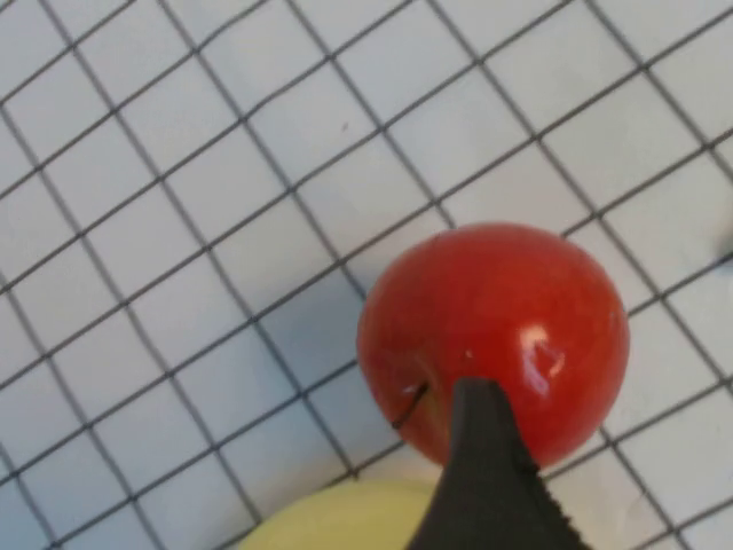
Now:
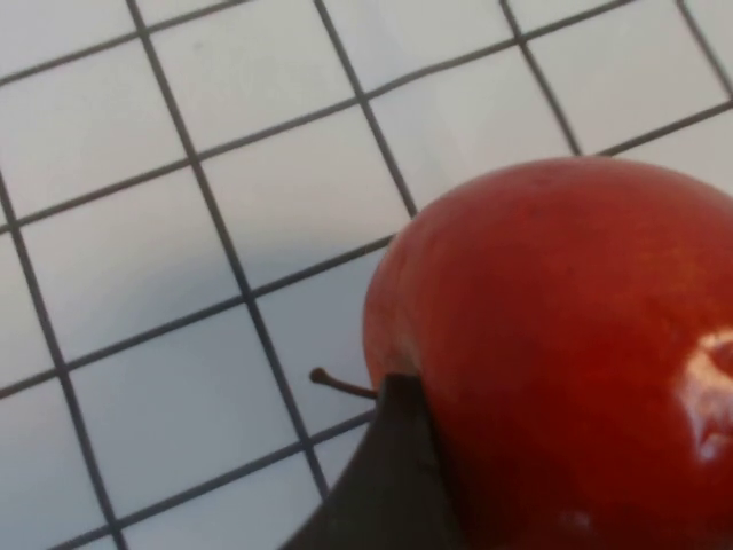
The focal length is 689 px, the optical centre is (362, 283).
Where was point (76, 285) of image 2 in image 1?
[82, 189]
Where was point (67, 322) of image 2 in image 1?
[83, 211]
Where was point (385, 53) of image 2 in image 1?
[212, 0]
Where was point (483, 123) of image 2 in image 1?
[277, 31]
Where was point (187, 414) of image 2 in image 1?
[153, 248]
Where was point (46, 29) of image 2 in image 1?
[30, 41]
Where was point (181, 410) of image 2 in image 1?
[150, 246]
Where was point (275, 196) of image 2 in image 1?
[169, 111]
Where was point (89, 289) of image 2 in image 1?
[89, 190]
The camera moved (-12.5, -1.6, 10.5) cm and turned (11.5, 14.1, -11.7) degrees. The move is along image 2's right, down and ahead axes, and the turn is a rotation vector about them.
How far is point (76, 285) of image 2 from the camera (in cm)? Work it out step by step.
In image 1: (82, 189)
Lens distortion: small
Without the rotation = (82, 189) rotated by (-11.5, -14.1, 11.7) degrees = (-119, 244)
Shift in x = -119 - 76 = -195 px
Pixels from centre = -119 - 362 = -481 px
Depth = (focal length × move right - pixels from centre × move ahead) / shift = (689 × (-12.5) - (-481) × 10.5) / (-195) = (-8612.5 - (-5050.5)) / (-195) = -3562 / (-195) = 18.3 cm
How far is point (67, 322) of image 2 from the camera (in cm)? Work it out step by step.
In image 1: (83, 211)
Lens distortion: small
Without the rotation = (83, 211) rotated by (-11.5, -14.1, 11.7) degrees = (-126, 268)
Shift in x = -126 - 67 = -193 px
Pixels from centre = -126 - 362 = -488 px
Depth = (focal length × move right - pixels from centre × move ahead) / shift = (689 × (-12.5) - (-488) × 10.5) / (-193) = (-8612.5 - (-5124)) / (-193) = -3488.5 / (-193) = 18.1 cm
